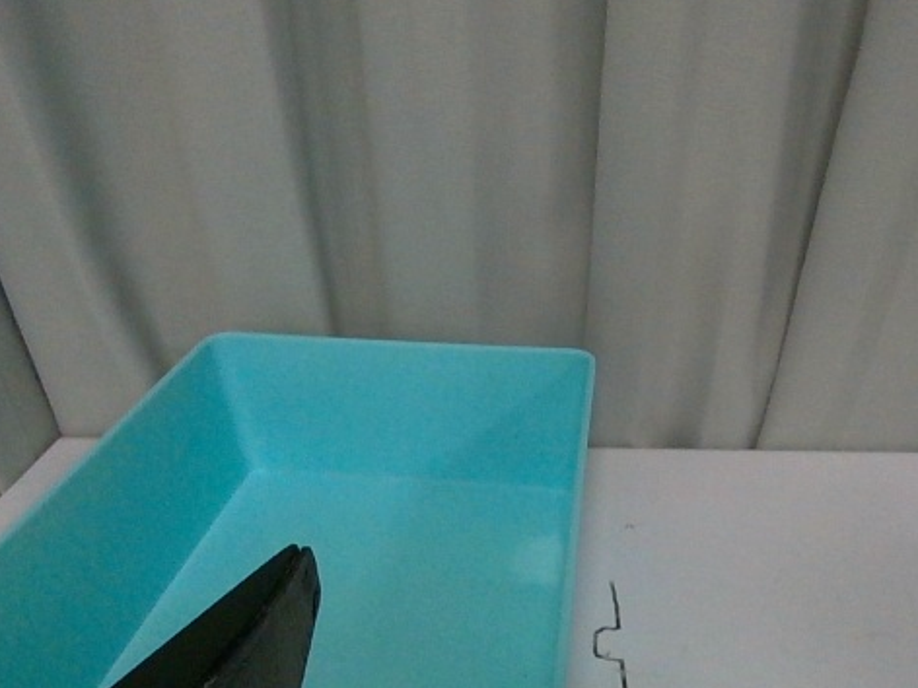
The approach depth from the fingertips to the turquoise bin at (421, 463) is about 0.338 metres.
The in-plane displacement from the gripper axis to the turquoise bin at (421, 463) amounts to 0.091 metres left and 0.227 metres down.
